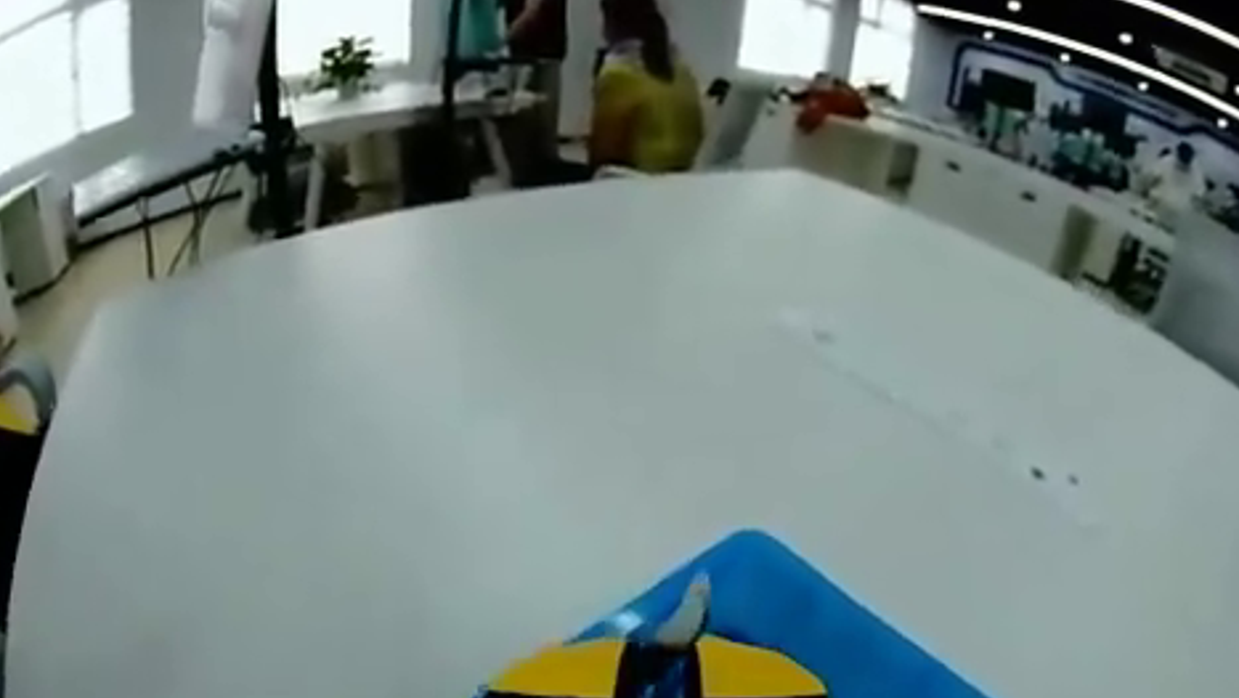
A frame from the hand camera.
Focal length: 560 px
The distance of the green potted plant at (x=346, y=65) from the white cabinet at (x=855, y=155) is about one hundred ten inches.
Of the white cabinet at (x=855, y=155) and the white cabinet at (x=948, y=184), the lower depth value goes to the white cabinet at (x=948, y=184).
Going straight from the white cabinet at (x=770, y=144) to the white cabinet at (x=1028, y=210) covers fifty-five inches.
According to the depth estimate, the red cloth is one hundred three inches from the camera.
